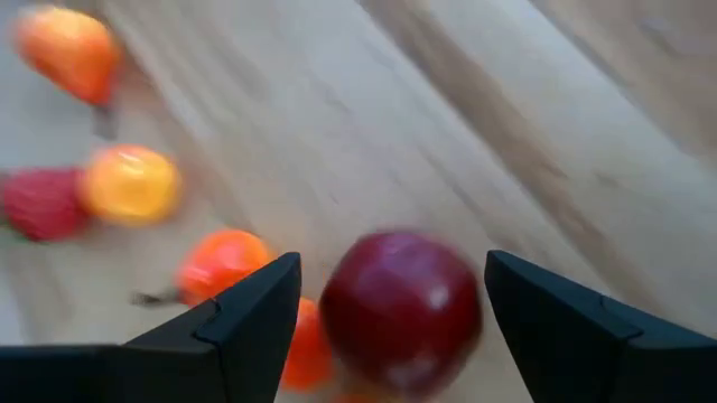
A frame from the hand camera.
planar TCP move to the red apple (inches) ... left by 0.0; down by 0.2
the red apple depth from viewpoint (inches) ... 3.8
